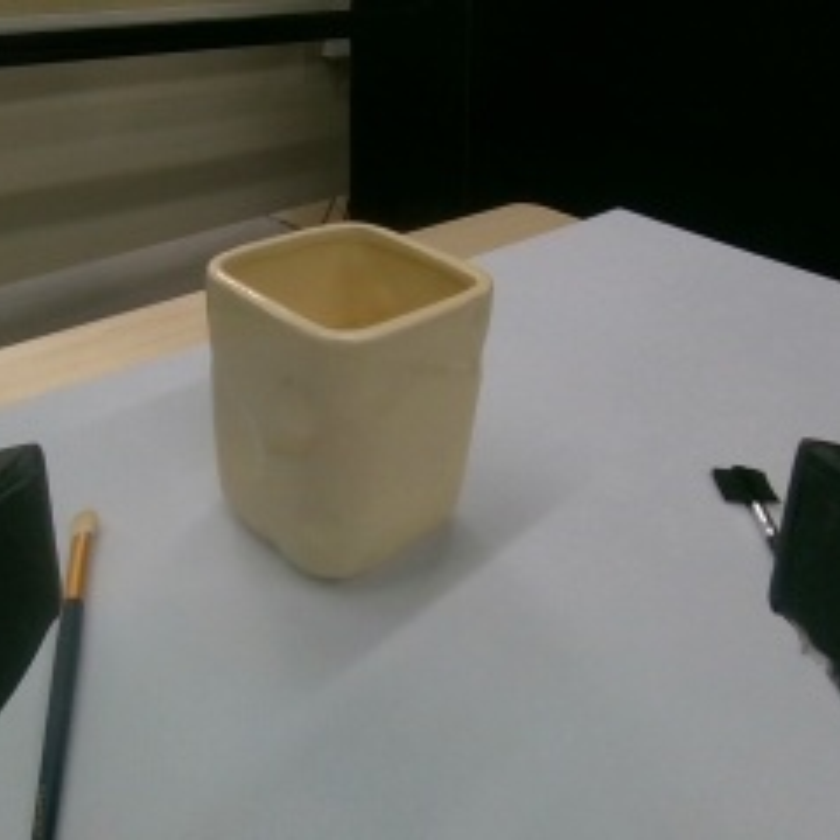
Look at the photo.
**Question:** Test: the cream square cup at <348, 309> width greater than 6 cm?
**Answer:** yes

**Question:** The cream square cup at <348, 309> length, in cm? Reply in plain English.
**Answer:** Around 13.8 cm long.

**Question:** If I'm looking through this camera, how far away is the cream square cup at <348, 309>, in cm? Reply in plain English.
**Answer:** I'd say 32.4 cm.

